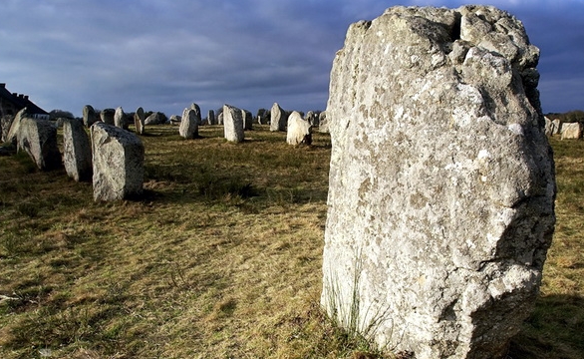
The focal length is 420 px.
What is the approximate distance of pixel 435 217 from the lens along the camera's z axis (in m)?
2.61

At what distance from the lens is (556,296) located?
4577 mm

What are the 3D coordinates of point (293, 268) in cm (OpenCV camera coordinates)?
(2, 116, 541)

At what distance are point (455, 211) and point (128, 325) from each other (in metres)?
3.27

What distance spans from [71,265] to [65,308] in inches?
52.7

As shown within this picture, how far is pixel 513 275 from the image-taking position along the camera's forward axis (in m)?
2.49

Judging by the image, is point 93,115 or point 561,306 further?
point 93,115

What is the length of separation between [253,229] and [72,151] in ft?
19.4

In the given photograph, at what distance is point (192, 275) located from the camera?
5.26 metres

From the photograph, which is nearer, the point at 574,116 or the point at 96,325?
the point at 96,325

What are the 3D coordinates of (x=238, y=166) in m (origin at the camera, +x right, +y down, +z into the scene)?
(-1.68, -0.42, 13.20)

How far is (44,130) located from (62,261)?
7670 millimetres

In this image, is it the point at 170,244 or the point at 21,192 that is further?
the point at 21,192

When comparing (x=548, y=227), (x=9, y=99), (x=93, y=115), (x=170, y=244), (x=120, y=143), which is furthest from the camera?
(x=9, y=99)

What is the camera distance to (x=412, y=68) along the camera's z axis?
2.83 meters

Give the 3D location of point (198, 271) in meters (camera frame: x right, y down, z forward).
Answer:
(-1.20, 1.19, 5.38)

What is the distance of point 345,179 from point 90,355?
104 inches

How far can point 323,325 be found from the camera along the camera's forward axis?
3.62 meters

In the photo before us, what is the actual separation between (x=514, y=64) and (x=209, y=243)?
490 centimetres

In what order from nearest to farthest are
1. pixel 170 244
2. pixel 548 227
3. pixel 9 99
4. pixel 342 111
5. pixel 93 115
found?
pixel 548 227
pixel 342 111
pixel 170 244
pixel 93 115
pixel 9 99

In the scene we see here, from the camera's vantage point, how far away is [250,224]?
742 cm

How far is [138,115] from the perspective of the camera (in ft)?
77.8

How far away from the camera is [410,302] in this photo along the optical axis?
2.78m
